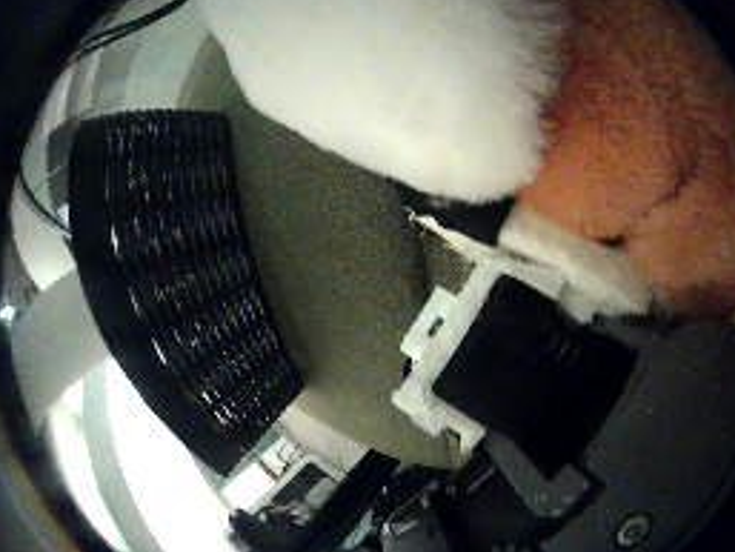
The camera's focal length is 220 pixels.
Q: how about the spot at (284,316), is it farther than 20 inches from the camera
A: no
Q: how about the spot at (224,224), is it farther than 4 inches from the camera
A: yes
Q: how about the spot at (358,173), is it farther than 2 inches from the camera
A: yes
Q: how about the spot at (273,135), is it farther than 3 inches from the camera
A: yes
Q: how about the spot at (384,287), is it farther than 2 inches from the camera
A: yes
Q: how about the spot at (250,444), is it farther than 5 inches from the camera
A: yes
